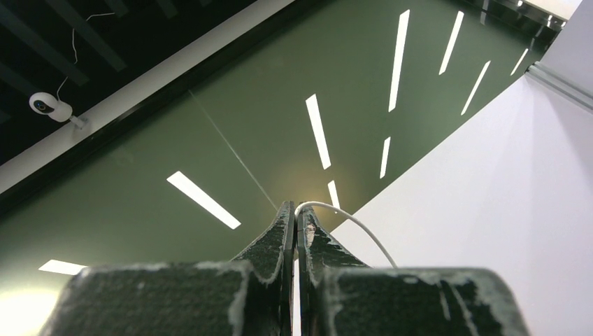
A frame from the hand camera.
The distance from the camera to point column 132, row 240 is 40 inches.
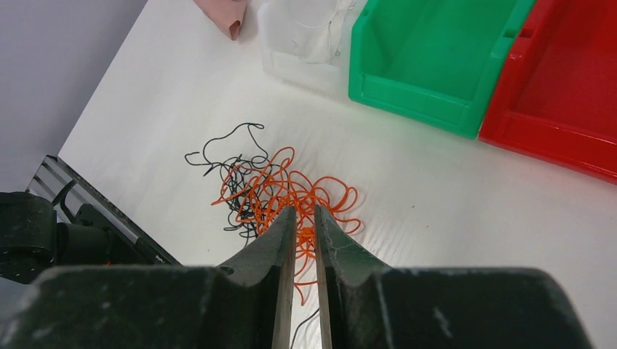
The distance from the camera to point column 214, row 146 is 16 inches.
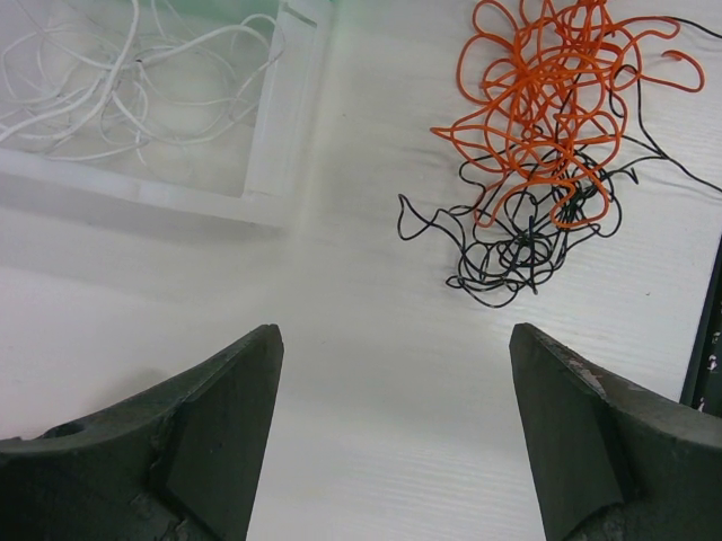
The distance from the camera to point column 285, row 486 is 12 inches.
